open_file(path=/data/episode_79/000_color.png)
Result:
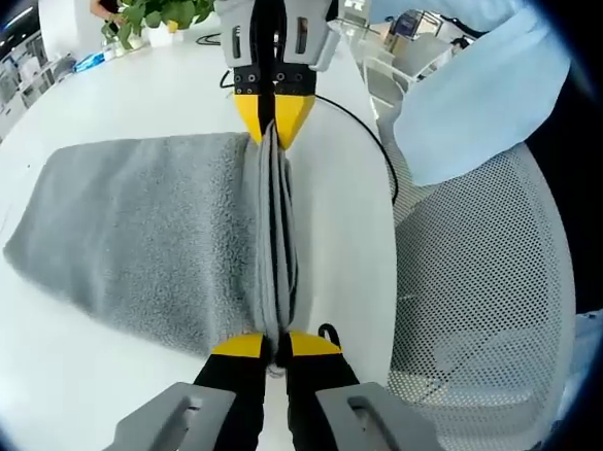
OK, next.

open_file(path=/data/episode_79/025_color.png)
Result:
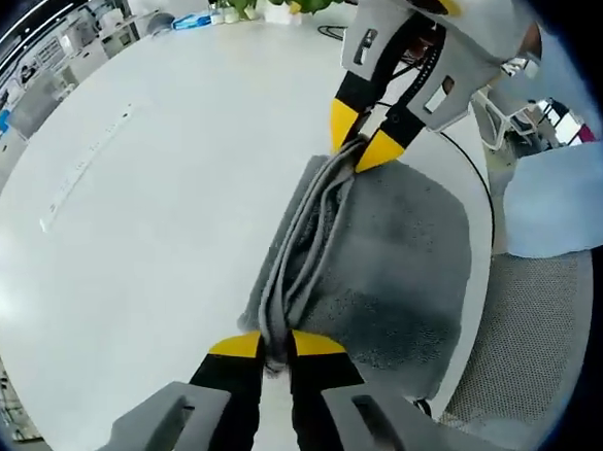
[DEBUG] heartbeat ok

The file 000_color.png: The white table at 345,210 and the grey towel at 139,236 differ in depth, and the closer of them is the grey towel.
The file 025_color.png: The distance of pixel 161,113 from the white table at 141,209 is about 16.9 cm.
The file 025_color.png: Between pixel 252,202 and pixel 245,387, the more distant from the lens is pixel 252,202.
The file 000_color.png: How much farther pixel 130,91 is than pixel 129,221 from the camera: 11.6 cm.
